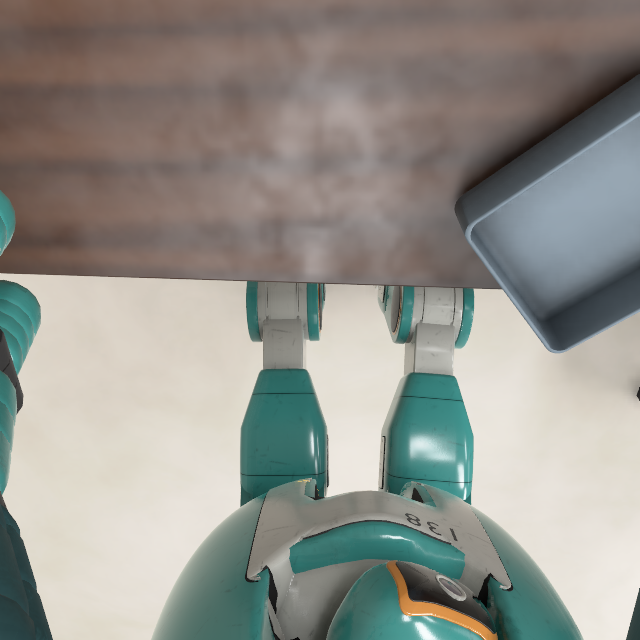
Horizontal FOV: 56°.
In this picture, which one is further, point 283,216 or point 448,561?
point 448,561

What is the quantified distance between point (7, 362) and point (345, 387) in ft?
4.454

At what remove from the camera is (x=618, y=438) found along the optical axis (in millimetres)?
1527

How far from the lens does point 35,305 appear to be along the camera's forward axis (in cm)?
13.2

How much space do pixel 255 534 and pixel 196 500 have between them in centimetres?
126.5

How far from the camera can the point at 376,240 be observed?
0.411m

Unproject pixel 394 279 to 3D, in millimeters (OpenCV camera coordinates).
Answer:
(53, -29, 427)

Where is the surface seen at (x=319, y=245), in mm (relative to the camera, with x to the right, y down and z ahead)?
(0, -51, 414)

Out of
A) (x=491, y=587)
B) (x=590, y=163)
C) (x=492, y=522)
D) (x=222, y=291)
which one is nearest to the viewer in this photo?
(x=590, y=163)

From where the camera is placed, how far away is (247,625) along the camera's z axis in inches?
15.89

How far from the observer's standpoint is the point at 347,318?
1.349m

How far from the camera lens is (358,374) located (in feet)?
4.705

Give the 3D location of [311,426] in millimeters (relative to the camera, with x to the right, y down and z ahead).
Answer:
(-11, 134, 758)

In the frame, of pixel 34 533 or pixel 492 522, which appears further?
pixel 34 533

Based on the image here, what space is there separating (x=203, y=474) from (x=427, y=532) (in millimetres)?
1249

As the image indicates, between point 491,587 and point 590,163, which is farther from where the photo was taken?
point 491,587

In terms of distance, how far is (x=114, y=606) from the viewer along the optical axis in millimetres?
1981

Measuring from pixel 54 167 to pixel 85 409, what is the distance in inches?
48.99

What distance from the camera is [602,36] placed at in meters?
0.339

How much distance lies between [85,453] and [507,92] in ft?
4.998

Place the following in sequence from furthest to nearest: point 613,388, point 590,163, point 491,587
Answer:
point 613,388 > point 491,587 > point 590,163

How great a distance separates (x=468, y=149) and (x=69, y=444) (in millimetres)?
1486

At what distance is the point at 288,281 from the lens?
43.0cm
